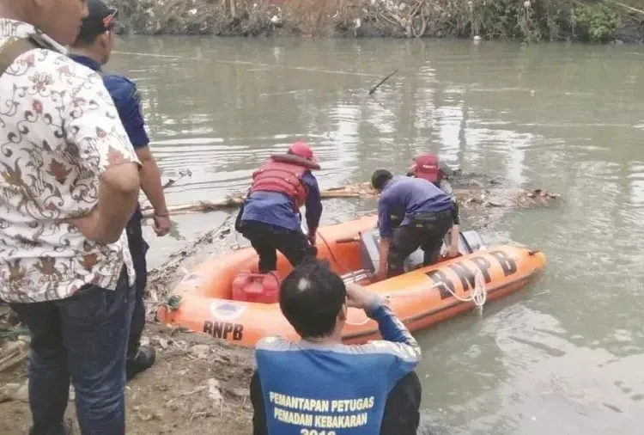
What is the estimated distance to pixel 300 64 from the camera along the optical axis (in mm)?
18453

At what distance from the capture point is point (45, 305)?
6.75 feet

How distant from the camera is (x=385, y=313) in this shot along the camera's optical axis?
246 centimetres

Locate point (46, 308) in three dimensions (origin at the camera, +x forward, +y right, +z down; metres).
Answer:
(2.07, -0.79, 0.26)

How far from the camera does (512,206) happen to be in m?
7.55

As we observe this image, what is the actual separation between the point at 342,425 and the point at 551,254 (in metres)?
4.71

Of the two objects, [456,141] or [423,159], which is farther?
[456,141]

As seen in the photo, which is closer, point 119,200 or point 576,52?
point 119,200

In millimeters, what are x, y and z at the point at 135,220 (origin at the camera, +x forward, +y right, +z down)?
(3111, -804, 13)

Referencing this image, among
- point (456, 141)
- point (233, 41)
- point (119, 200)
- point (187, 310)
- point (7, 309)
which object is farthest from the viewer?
point (233, 41)

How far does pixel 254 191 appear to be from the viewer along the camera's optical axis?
16.3 feet

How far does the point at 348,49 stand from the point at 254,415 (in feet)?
64.0

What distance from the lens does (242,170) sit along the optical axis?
9.18m

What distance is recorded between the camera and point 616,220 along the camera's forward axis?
711cm

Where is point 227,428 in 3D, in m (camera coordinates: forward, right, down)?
(3.14, -0.41, 0.92)

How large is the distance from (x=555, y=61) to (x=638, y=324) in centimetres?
1423

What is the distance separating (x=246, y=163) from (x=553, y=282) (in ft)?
15.9

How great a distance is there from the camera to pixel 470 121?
11633 millimetres

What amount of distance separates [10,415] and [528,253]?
13.4 ft

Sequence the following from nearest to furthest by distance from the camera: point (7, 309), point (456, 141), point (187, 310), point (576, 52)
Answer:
1. point (7, 309)
2. point (187, 310)
3. point (456, 141)
4. point (576, 52)

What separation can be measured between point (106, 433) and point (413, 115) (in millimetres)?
10395

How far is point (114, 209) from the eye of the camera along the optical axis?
184 cm

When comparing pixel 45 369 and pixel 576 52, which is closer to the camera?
pixel 45 369
